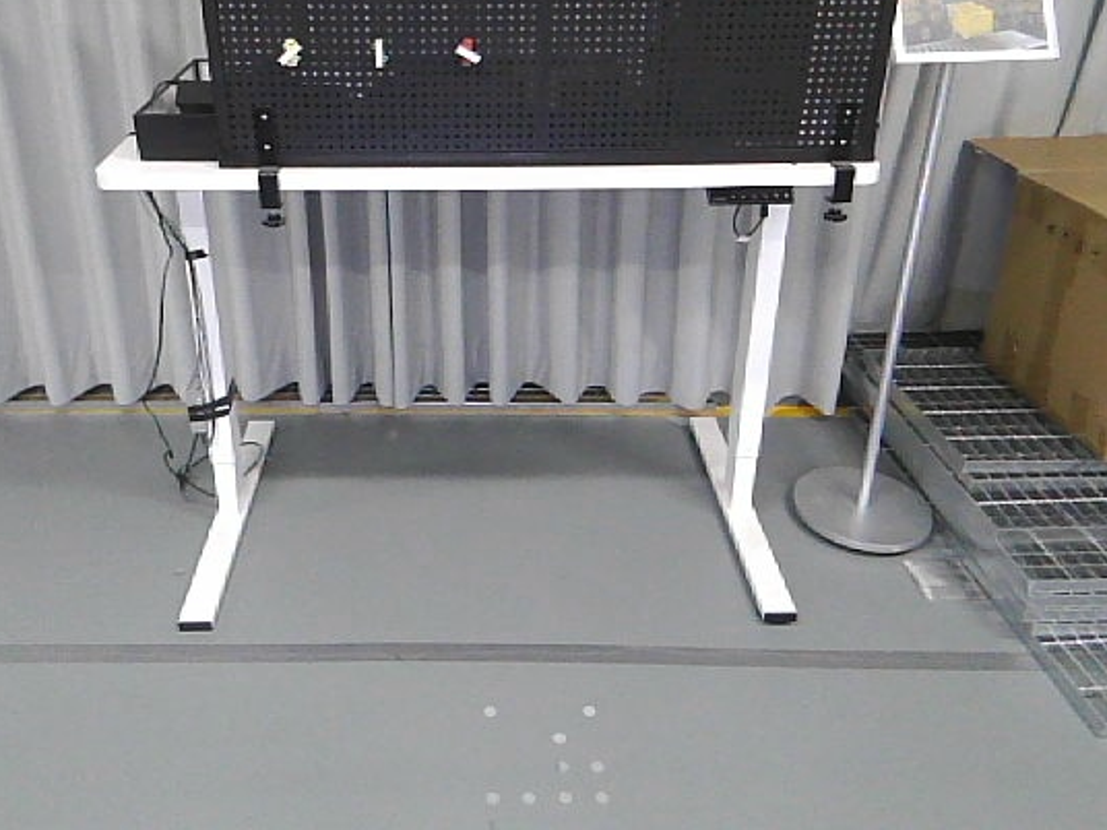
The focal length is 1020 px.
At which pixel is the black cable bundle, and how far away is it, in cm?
(182, 387), 248.0 cm
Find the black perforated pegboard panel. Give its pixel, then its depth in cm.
(393, 3), 141.9 cm
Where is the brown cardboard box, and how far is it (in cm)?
(1050, 242), 198.4 cm
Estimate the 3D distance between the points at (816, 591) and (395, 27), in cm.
131.5
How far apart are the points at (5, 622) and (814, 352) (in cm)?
184.1
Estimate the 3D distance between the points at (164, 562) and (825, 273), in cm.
158.3
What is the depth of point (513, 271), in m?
2.337
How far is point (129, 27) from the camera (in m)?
2.176
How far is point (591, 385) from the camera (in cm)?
252.4
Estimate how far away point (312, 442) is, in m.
2.389
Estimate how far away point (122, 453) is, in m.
2.365
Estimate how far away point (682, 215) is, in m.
2.269
